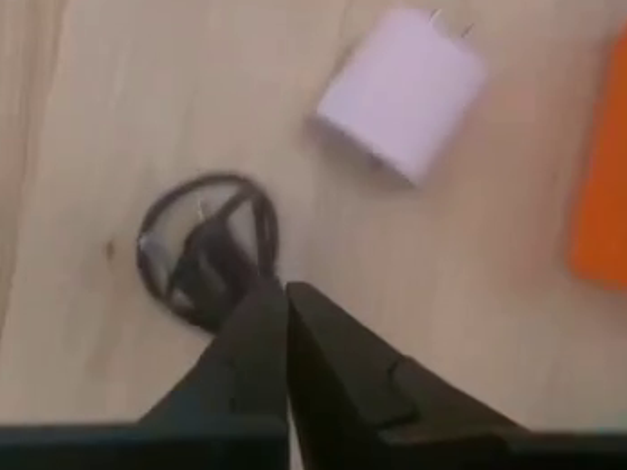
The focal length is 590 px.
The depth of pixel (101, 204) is 7in.
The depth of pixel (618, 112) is 8in.
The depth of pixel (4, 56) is 7in.
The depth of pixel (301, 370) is 3in.
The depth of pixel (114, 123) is 7in.
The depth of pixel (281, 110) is 8in.
